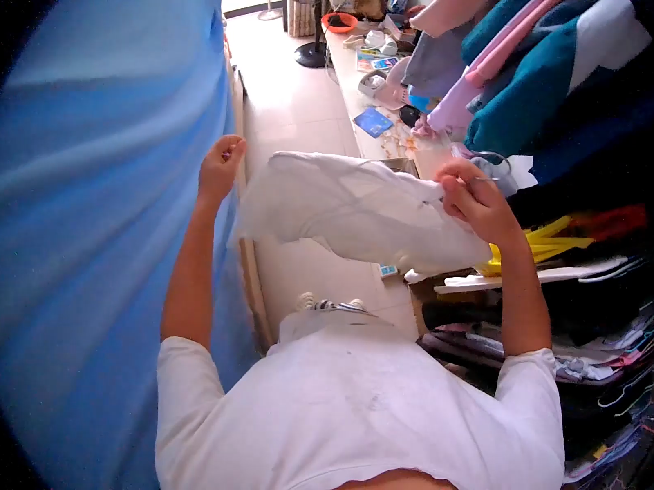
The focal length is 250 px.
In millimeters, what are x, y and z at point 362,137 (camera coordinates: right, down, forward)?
(154, -489, 1058)

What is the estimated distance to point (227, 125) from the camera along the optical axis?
2.689ft

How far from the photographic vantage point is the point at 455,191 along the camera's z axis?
0.789 ft

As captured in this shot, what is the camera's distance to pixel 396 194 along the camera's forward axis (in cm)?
29.1

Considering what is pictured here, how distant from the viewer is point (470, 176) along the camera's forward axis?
226 millimetres

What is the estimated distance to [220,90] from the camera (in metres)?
0.774

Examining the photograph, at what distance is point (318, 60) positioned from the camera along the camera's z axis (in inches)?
59.11

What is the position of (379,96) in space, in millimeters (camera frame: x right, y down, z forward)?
(239, -722, 1048)

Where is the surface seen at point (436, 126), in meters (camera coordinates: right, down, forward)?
(0.292, -0.329, 0.588)

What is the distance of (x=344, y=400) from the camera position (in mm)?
199

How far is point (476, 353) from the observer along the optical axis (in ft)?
2.110

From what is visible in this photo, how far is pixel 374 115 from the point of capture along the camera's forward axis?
105.5 cm
